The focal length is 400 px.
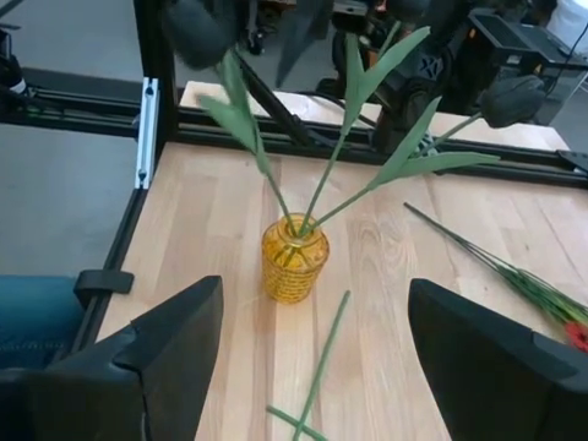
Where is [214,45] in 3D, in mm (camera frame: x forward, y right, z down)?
(243, -49, -108)

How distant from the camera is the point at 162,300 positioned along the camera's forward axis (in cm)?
43.8

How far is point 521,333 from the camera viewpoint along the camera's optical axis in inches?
2.91

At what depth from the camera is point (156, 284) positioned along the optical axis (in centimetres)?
45.0

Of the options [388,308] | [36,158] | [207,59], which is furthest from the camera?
[36,158]

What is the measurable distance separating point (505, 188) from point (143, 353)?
0.71 meters

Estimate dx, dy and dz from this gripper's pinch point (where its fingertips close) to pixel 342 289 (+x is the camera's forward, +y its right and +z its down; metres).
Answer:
(0.374, 0.051, 0.065)

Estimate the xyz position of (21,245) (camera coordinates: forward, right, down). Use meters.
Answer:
(1.401, -0.995, 0.092)

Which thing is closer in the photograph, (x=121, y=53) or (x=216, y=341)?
(x=216, y=341)

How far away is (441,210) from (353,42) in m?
0.33

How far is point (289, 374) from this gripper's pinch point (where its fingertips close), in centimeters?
32.6

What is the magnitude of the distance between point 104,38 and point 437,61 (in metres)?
2.63

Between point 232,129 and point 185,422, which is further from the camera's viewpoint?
point 232,129

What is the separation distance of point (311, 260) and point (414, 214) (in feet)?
0.81

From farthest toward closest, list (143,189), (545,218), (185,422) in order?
1. (545,218)
2. (143,189)
3. (185,422)

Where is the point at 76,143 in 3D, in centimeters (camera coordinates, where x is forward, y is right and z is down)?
(179.9, -101.1, -35.5)

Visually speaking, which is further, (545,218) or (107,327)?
(545,218)

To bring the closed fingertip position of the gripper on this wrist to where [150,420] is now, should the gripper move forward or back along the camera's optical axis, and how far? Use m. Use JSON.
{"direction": "back", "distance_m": 0.050}

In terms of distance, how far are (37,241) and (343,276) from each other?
1365mm

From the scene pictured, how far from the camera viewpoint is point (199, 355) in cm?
8.2

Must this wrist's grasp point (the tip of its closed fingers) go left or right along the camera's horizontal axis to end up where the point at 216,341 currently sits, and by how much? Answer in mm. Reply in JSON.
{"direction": "left", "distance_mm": 26}

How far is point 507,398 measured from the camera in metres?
0.07

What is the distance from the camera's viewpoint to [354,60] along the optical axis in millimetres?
356

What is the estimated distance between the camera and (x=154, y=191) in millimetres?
546

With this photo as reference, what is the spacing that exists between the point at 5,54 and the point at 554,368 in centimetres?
70.9

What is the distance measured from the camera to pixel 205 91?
28.74 inches

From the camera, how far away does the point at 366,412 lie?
0.39 metres
